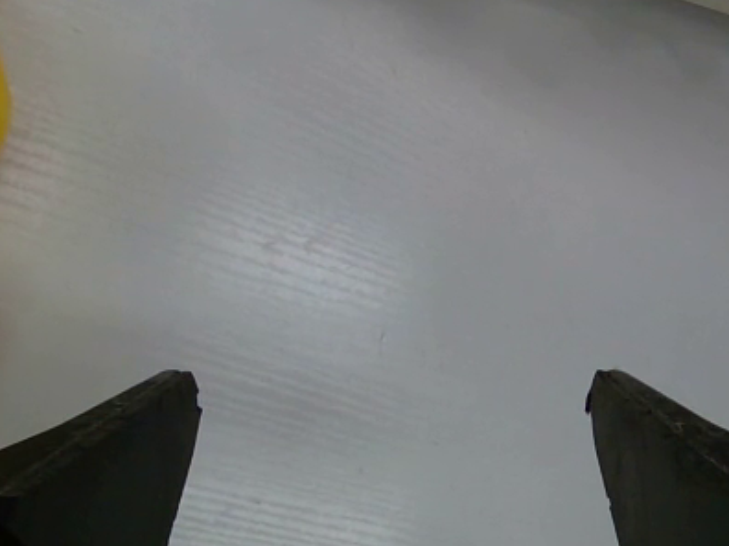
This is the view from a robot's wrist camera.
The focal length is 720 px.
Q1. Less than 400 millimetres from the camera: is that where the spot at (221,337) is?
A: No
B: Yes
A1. B

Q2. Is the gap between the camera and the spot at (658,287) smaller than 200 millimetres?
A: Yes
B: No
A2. B

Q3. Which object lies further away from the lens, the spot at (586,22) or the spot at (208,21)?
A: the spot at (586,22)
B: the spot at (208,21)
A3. A

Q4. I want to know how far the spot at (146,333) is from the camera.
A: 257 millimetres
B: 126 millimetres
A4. A

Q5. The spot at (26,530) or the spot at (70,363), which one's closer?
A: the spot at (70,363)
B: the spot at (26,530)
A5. B

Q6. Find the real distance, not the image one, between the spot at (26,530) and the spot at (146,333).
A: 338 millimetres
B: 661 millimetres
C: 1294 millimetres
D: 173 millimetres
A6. D

